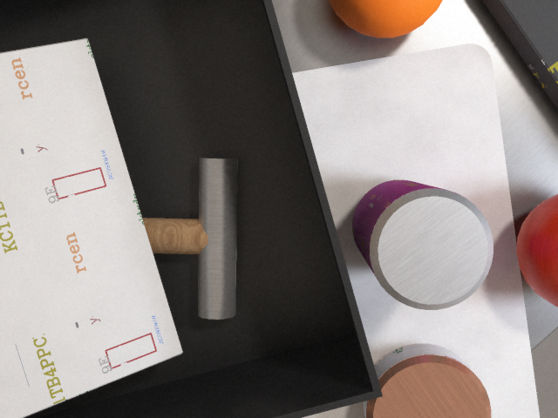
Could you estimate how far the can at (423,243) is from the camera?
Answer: About 13.5 in.
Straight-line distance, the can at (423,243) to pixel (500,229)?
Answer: About 5.7 in.
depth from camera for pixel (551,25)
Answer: About 16.7 in.
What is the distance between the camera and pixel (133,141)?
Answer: About 18.2 in.
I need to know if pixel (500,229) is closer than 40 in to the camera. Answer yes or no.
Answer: Yes.
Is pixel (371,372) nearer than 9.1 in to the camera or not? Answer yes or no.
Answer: No.
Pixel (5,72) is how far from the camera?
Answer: About 15.1 in.
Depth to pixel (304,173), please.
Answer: About 18.1 in.
